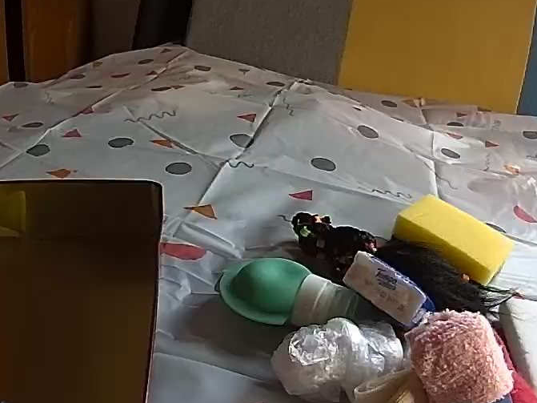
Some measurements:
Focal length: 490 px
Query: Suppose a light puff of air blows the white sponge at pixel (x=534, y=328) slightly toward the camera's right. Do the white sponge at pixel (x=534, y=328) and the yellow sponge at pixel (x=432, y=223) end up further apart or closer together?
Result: Further apart
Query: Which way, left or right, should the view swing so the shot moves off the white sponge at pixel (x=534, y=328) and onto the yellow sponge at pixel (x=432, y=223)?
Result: Left
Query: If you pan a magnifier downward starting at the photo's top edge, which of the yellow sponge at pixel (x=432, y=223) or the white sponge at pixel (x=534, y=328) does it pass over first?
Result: The yellow sponge
